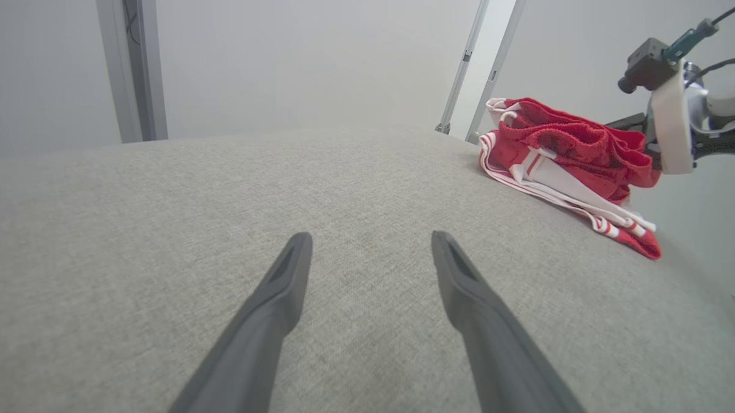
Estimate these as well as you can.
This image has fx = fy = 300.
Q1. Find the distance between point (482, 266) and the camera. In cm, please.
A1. 17 cm.

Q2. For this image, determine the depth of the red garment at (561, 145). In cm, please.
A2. 28 cm.

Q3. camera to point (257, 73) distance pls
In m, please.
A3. 0.58 m.

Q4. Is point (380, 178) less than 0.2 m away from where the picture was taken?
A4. No.

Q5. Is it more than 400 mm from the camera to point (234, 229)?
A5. No.

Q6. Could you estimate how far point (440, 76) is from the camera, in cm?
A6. 100 cm.

